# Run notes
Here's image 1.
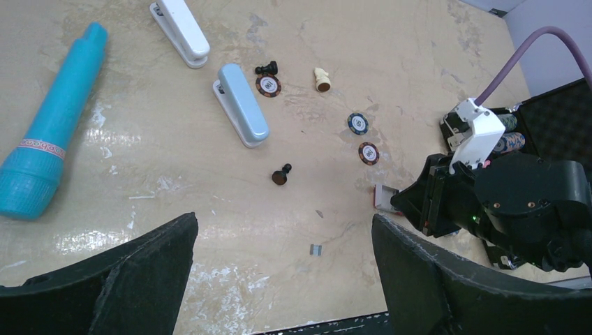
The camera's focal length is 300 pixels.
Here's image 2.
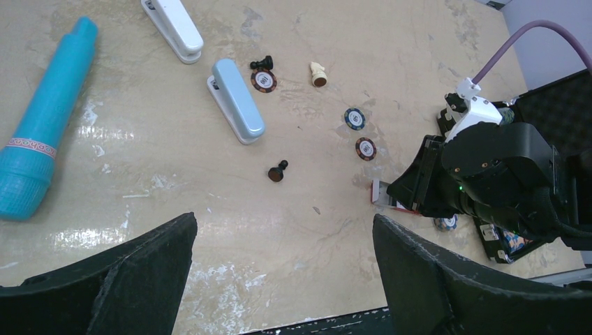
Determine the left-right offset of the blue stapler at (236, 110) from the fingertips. 2.8 inches to the left
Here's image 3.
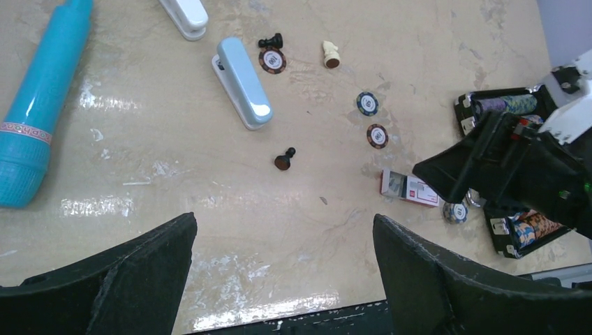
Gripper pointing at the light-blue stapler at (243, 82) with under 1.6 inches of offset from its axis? no
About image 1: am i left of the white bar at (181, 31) no
